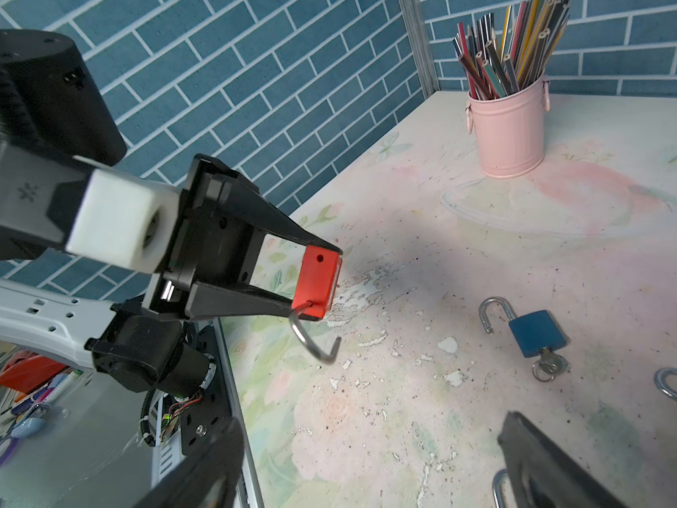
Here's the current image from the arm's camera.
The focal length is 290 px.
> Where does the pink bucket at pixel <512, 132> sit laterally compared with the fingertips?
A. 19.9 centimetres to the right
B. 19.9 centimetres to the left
A
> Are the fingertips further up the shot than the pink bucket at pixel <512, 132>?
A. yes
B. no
B
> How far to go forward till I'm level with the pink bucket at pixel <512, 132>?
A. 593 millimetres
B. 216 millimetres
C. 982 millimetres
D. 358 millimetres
D
